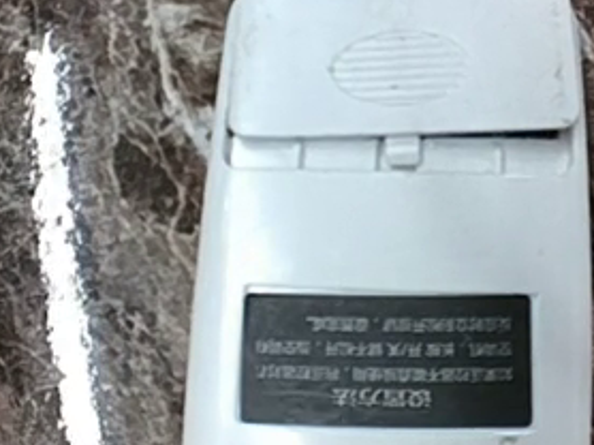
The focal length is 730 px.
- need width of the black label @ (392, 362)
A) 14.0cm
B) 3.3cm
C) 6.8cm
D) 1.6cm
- D
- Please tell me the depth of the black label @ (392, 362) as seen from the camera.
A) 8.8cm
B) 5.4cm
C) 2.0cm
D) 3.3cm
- A
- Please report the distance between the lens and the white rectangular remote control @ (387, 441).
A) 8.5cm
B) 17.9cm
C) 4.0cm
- A
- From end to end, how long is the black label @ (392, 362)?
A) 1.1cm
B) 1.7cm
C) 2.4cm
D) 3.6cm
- D
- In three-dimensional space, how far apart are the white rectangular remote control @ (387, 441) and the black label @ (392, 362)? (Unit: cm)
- 1.0cm.
